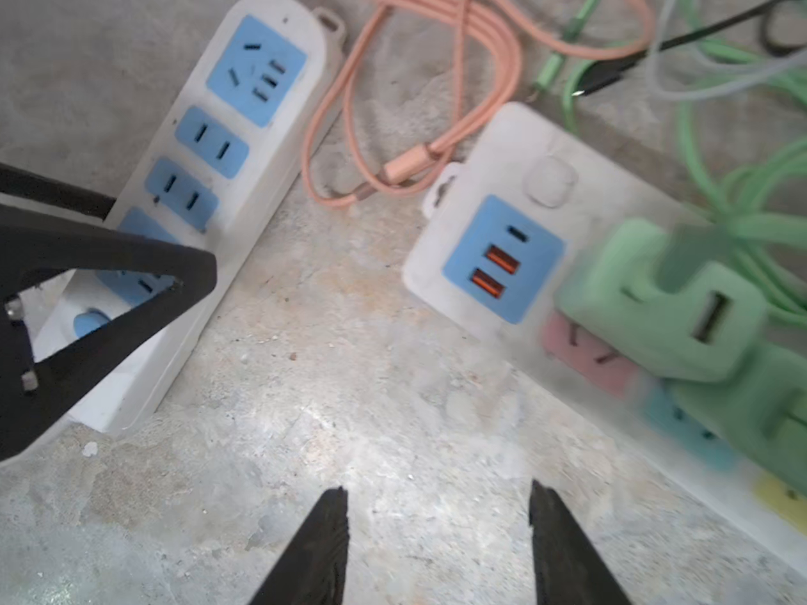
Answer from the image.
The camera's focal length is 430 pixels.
Which side of centre, left or right, is the only one the plug at (684, 330) is present in? right
If the gripper pushed the power strip at (201, 195) sideways away from itself, which way would the power strip at (201, 195) slide, right or left, from the camera's view? left
If a cloth is pulled across the picture starting from the right edge, which gets covered first: the plug at (684, 330) or the power strip at (201, 195)? the plug
Is the sign of range_to(the plug at (684, 330)) minus range_to(the power strip at (201, 195)) negative or positive? negative
